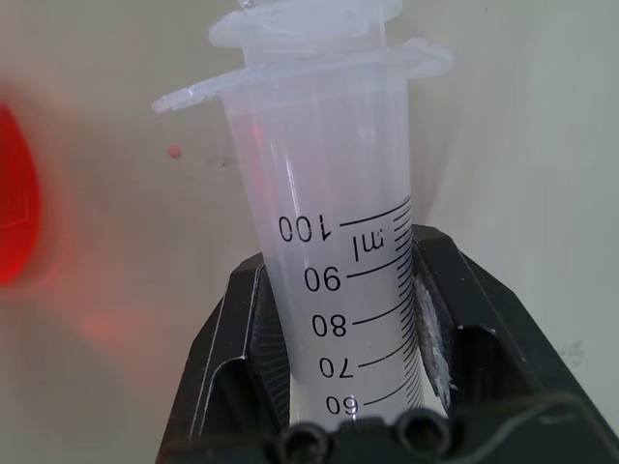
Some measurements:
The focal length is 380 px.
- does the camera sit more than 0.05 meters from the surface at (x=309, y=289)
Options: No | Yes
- Yes
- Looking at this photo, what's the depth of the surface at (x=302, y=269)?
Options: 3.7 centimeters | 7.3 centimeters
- 7.3 centimeters
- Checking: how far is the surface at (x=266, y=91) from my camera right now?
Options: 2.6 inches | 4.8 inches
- 2.6 inches
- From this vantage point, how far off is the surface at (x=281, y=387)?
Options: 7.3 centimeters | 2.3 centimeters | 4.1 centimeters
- 7.3 centimeters
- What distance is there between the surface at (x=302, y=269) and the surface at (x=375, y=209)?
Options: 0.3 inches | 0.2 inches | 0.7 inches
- 0.7 inches
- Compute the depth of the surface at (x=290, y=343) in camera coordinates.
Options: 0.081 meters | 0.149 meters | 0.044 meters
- 0.081 meters
